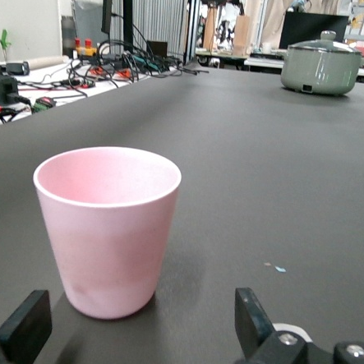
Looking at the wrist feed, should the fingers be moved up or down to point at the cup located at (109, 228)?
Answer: Up.
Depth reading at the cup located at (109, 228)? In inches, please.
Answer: About 5.7 in.
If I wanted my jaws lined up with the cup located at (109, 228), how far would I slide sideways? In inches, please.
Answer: Left: 0.6 in.
